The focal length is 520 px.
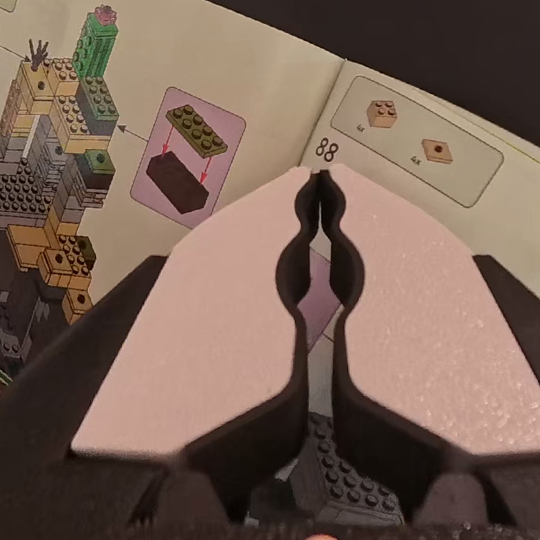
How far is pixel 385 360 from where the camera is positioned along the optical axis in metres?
0.08

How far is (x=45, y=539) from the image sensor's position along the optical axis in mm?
62

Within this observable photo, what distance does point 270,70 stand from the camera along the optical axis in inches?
6.50

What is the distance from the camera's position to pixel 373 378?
7.4 centimetres

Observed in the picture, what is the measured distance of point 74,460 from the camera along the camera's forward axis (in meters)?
0.07

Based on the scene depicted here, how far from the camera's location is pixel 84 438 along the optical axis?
0.233ft

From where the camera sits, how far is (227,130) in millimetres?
174

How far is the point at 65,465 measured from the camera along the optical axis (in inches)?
2.70

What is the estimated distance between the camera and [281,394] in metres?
0.07
